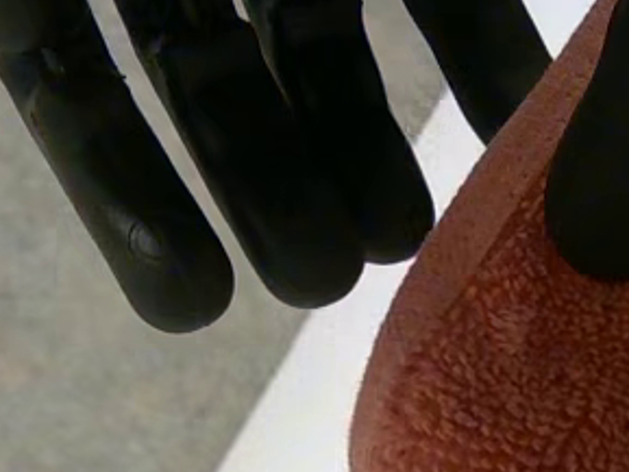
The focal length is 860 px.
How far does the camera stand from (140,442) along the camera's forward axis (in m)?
0.554

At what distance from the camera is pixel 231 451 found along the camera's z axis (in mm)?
567

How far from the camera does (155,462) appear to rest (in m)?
0.556

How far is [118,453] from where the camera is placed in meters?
0.550

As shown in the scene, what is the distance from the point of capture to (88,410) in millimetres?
545

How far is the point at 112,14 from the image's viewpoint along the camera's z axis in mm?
568

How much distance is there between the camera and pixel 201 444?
0.567m
